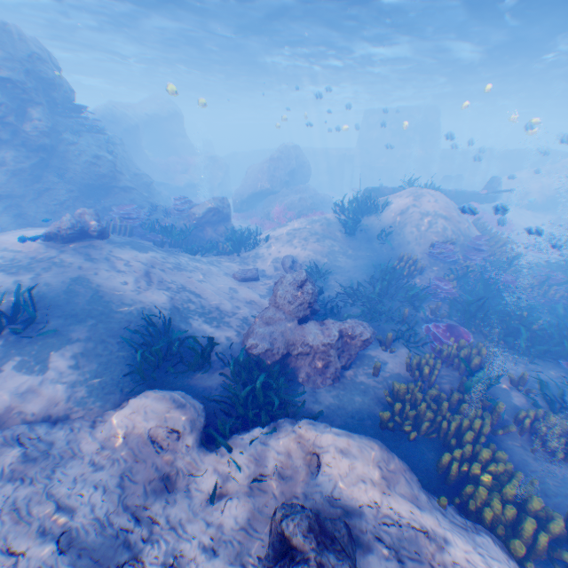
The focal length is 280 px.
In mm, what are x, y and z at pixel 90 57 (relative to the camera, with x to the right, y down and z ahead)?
(-18511, -21745, 27234)

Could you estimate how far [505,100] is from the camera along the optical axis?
1496 inches

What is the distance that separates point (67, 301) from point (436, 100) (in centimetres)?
5002

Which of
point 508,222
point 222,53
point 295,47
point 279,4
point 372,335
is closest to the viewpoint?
point 372,335

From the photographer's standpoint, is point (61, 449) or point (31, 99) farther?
point (31, 99)

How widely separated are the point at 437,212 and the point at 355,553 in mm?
13946

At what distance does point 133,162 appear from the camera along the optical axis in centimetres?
2062

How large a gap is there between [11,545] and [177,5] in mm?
23555

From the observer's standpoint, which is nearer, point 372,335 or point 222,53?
point 372,335

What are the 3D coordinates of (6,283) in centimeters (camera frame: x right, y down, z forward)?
(-702, -1, 719)

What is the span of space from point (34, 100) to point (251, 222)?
13.1m

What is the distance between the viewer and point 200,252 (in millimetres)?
14320

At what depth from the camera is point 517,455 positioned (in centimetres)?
562

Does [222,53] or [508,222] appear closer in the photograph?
[508,222]

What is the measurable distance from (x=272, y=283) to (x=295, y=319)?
184 inches

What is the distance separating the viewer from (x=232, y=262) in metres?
13.5

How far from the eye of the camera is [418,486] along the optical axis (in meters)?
4.40

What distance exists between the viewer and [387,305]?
1055 cm

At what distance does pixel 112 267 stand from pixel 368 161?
3573 centimetres

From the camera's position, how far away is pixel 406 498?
13.5 feet

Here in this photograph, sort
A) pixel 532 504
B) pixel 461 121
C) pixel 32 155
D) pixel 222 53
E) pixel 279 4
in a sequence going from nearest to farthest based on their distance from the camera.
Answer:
pixel 532 504 → pixel 32 155 → pixel 279 4 → pixel 222 53 → pixel 461 121

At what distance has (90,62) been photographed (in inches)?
1144

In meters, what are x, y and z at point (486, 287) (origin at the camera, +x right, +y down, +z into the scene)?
(7.97, 0.12, 11.16)
